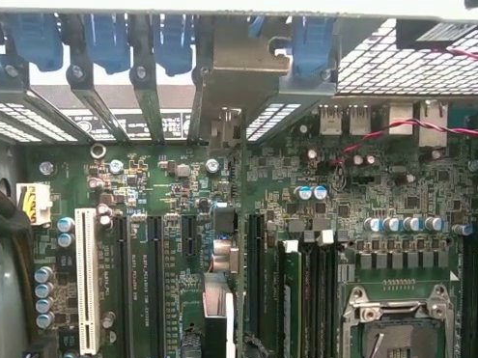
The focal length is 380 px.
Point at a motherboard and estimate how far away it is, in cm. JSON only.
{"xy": [349, 243], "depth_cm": 24.2}
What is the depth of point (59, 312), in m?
0.232
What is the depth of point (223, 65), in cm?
12.1
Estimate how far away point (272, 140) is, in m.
0.235
